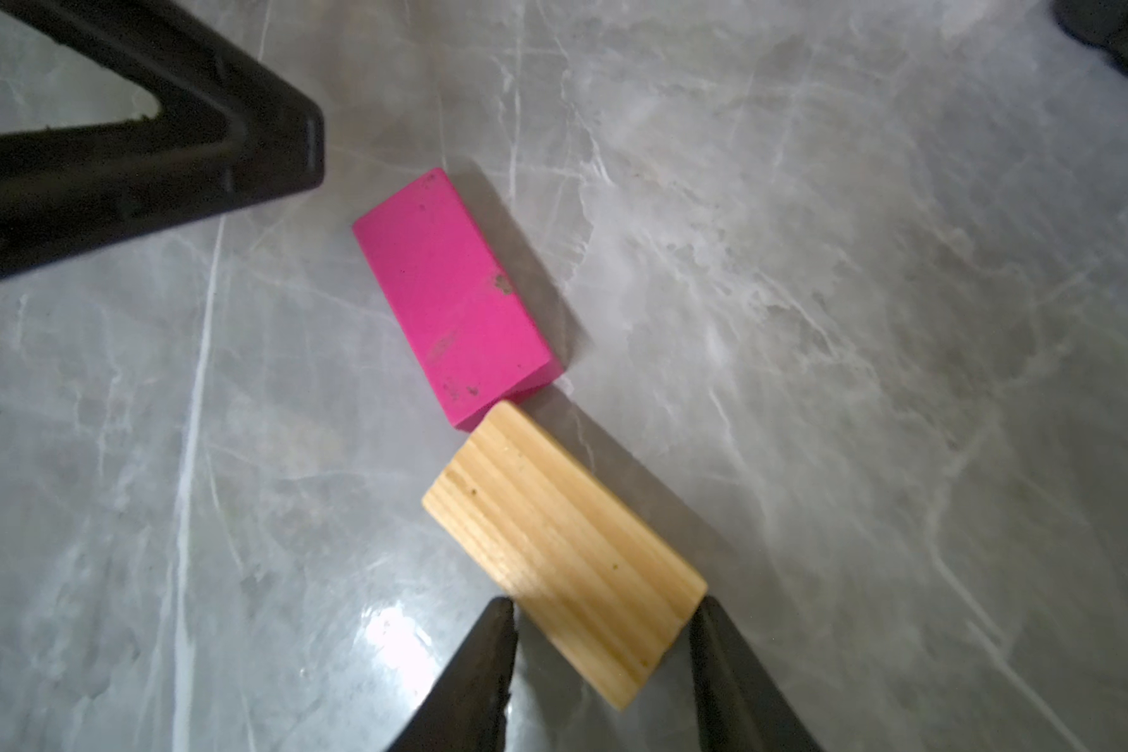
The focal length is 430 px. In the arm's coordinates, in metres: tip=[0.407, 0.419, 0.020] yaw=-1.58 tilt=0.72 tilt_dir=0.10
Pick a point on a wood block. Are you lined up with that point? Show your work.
Wood block: pixel (596, 578)
Going straight down, the gripper lands at: (606, 621)
Offset right in the picture ≈ -0.001 m
Offset up in the picture ≈ 0.010 m
Picture right, in the arm's axes = (cos(yaw), sin(yaw)) = (cos(-1.58), sin(-1.58)) = (-0.009, -1.000)
Picture up, in the arm's axes = (-sin(yaw), cos(yaw)) = (1.000, -0.009)
Move = offset right × picture right + offset up × picture up = -0.001 × (-0.009, -1.000) + 0.010 × (1.000, -0.009) = (0.010, 0.001) m
New position = tip + move = (0.407, 0.419) + (0.010, 0.001) = (0.417, 0.420) m
Distance to move = √(0.010² + 0.001²) = 0.010 m
Lined up (within 0.02 m)? 0.010 < 0.02, so yes
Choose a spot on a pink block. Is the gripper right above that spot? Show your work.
Pink block: pixel (478, 343)
Going straight down, the gripper lands at: (606, 621)
Offset right in the picture ≈ -0.030 m
Offset up in the picture ≈ 0.058 m
Picture right, in the arm's axes = (cos(yaw), sin(yaw)) = (cos(-1.58), sin(-1.58)) = (-0.009, -1.000)
Picture up, in the arm's axes = (-sin(yaw), cos(yaw)) = (1.000, -0.009)
Move = offset right × picture right + offset up × picture up = -0.030 × (-0.009, -1.000) + 0.058 × (1.000, -0.009) = (0.058, 0.029) m
New position = tip + move = (0.407, 0.419) + (0.058, 0.029) = (0.465, 0.448) m
Distance to move = √(0.058² + 0.029²) = 0.065 m
Lined up (within 0.02 m)? 0.065 ≥ 0.02, so no
